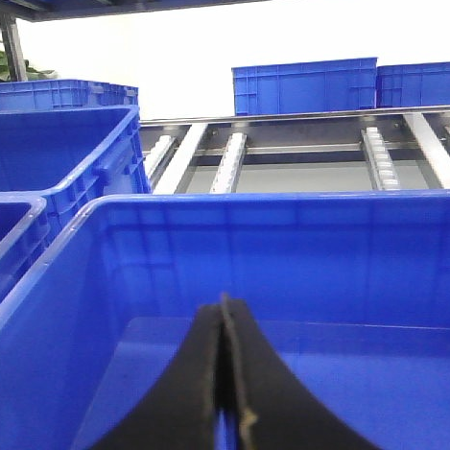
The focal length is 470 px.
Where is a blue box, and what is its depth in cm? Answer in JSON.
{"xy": [341, 84], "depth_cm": 142.4}
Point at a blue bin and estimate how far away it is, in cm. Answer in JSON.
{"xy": [385, 296], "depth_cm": 49.1}
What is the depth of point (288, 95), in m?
1.466
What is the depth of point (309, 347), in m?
0.497
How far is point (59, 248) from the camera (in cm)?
41.7
